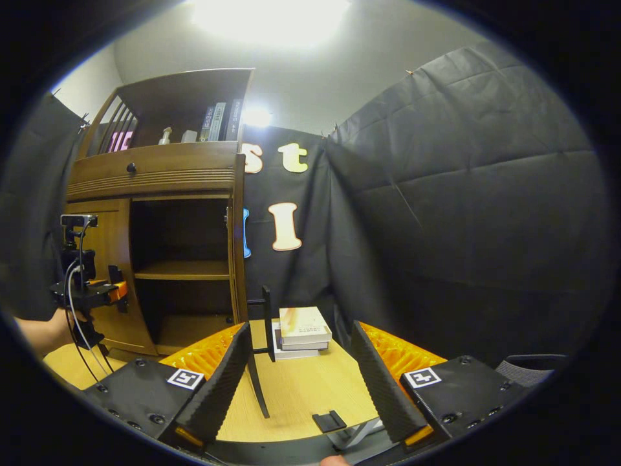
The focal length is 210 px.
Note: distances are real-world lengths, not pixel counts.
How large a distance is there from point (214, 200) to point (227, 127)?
356 millimetres

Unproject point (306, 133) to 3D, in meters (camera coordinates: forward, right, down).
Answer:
(1.541, -0.026, -0.938)

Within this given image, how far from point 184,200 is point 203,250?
369 mm

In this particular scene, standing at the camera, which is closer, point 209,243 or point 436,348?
point 436,348

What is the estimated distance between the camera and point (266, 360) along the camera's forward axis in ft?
1.939

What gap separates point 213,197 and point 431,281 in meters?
0.728

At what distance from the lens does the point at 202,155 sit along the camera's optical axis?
17.86 inches

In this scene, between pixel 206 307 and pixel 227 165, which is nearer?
pixel 227 165

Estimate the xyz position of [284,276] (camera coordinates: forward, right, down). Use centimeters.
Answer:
(127.0, -15.9, 30.6)

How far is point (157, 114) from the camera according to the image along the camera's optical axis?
65.9 centimetres

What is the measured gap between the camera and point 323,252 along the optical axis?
1.350 metres

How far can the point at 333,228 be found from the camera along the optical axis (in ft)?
4.225

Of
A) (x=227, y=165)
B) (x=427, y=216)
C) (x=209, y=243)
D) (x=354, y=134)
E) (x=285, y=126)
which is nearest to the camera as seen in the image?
(x=227, y=165)

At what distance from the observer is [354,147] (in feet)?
3.621

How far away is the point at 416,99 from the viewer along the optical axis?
619mm

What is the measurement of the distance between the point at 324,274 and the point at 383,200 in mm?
691

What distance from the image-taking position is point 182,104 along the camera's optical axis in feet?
2.117

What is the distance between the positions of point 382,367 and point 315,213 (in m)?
1.325

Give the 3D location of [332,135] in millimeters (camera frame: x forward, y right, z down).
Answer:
(1425, 172, -842)

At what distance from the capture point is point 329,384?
452mm

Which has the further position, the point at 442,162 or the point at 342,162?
the point at 342,162

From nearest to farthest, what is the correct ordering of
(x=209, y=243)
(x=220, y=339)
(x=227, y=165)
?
(x=220, y=339)
(x=227, y=165)
(x=209, y=243)

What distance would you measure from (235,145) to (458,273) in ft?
2.525
